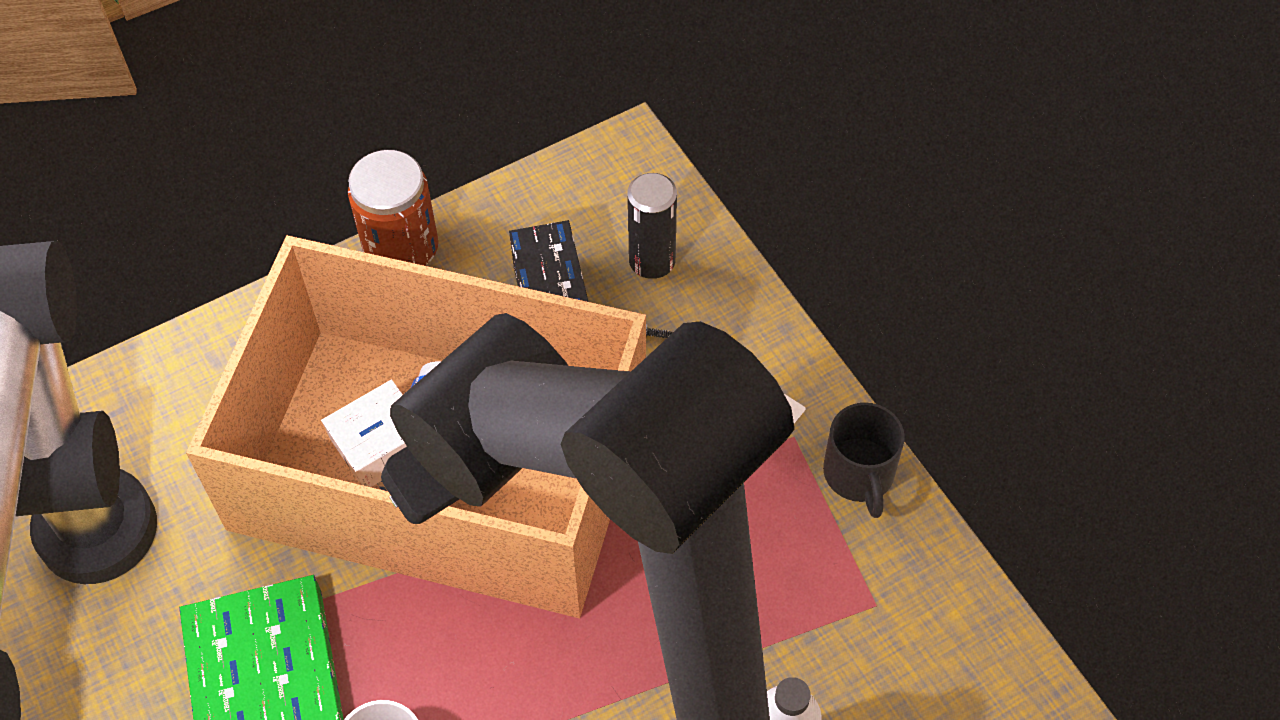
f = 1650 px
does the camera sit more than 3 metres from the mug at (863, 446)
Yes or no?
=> No
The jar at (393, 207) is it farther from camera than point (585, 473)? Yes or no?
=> Yes
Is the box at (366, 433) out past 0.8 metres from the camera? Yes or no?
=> Yes
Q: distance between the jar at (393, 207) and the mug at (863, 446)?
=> About 0.56 metres
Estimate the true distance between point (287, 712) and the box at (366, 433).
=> About 0.28 metres
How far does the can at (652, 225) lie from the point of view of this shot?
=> About 1.77 metres
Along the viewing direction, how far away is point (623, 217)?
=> About 1.90 metres
